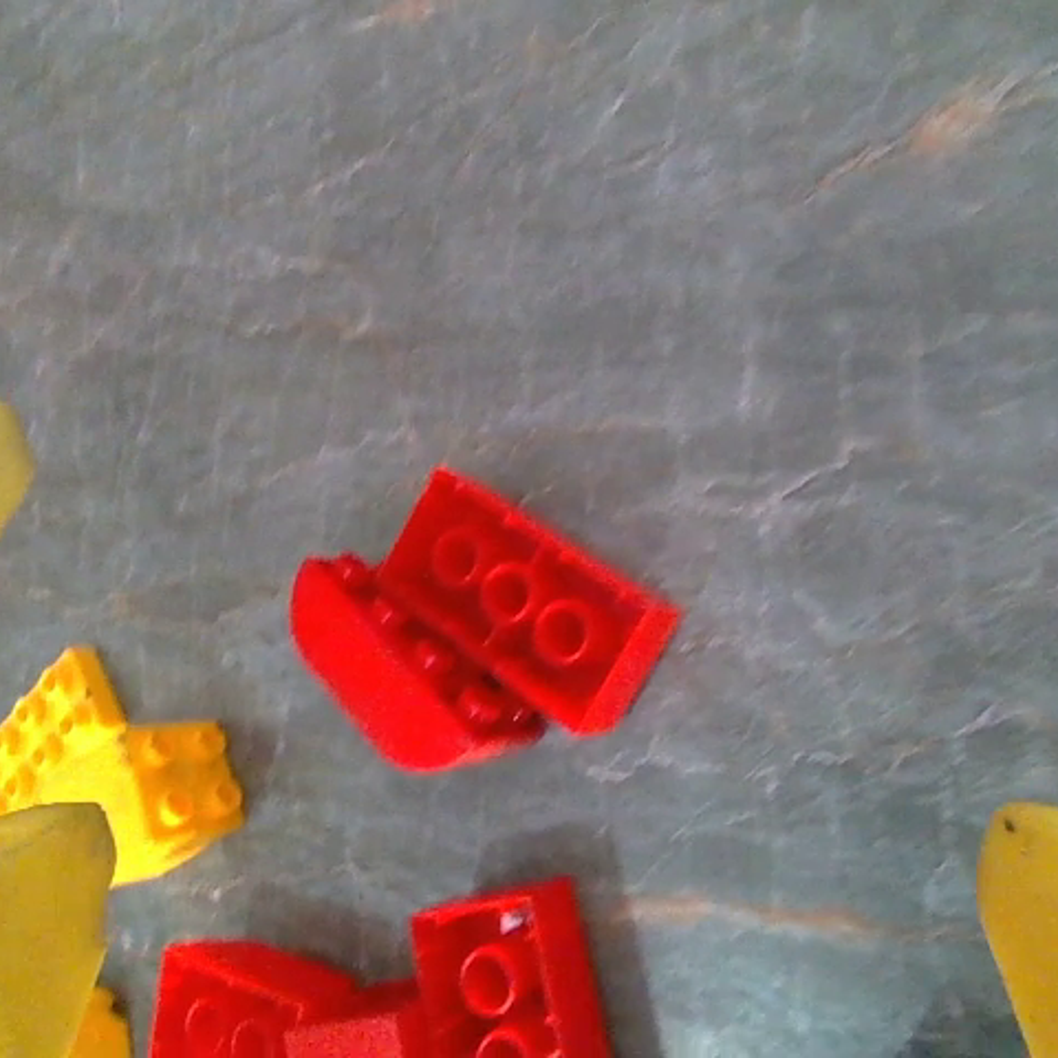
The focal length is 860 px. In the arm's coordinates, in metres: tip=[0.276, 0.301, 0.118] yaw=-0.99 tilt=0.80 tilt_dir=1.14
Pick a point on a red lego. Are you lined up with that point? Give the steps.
Red lego: pixel (508, 990)
Going straight down, the gripper lands at: (776, 774)
Gap right in the image ≈ -0.053 m
Gap up in the image ≈ -0.045 m
Image right, in the arm's axes = (cos(yaw), sin(yaw)) = (cos(-0.99), sin(-0.99)) = (0.549, -0.836)
Image up, in the arm's axes = (-sin(yaw), cos(yaw)) = (0.836, 0.549)
Move = gap right * image right + gap up * image up = -0.053 * (0.549, -0.836) + (-0.045) * (0.836, 0.549) = (-0.067, 0.020) m
Target = tip + move = (0.276, 0.301) + (-0.067, 0.020) = (0.209, 0.321) m
Distance to move = sqrt((-0.067)^2 + 0.020^2) = 0.070 m
Lined up (within 0.02 m)? 0.070 >= 0.02, so no
